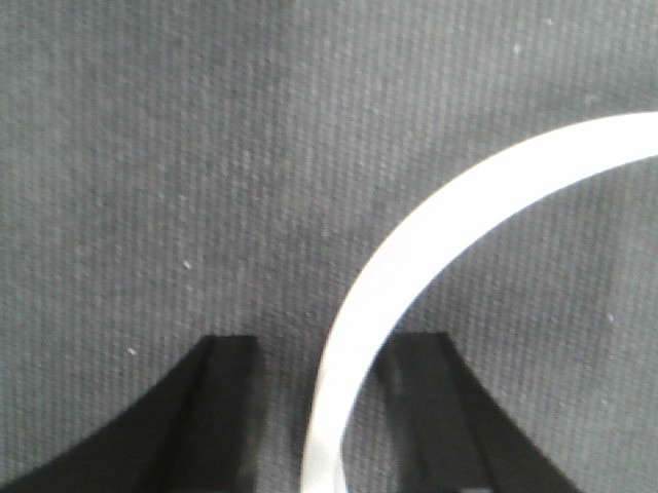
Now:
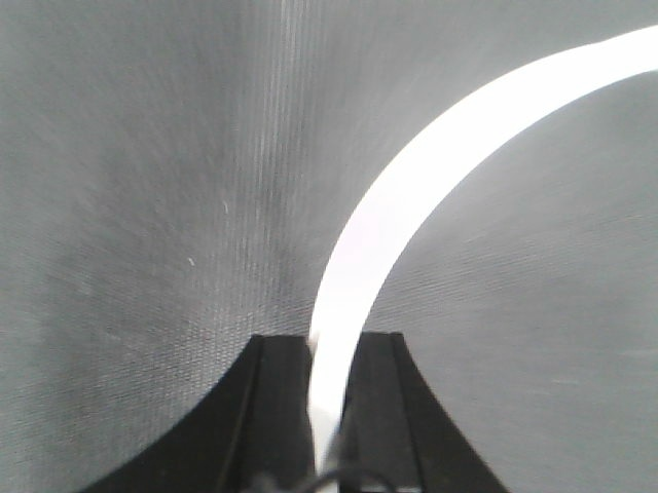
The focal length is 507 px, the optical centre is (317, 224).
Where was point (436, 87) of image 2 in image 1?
[542, 79]
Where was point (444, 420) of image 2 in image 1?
on the gripper
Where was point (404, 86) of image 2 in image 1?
[485, 78]
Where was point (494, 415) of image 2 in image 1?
out of view
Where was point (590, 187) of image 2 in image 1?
out of view
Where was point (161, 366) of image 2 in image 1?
out of view
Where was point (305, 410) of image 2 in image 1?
moved
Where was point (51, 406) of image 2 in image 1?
out of view
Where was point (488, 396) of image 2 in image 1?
out of view
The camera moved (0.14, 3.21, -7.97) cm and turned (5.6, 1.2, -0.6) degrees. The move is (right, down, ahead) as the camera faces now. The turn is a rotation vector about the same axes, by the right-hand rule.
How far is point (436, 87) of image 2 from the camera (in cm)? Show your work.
Same point in image 1: (542, 79)
Lens distortion: small
With the camera's turn undone = (542, 79) rotated by (-5.6, -1.2, 0.6) degrees = (526, 135)
Shift in x = 526 - 436 = 90 px
Pixels from centre = 526 - 317 = 209 px
Depth = (focal length * move right - pixels from centre * move ahead) / shift = (507 * 0.14 - 209 * (-7.97)) / 90 = (70.98 - (-1665.73)) / 90 = 1736.71 / 90 = 19.3 cm
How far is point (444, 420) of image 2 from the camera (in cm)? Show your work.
Same point in image 1: it moves with the camera, so can't triangulate
Depth ≈ 8.1 cm
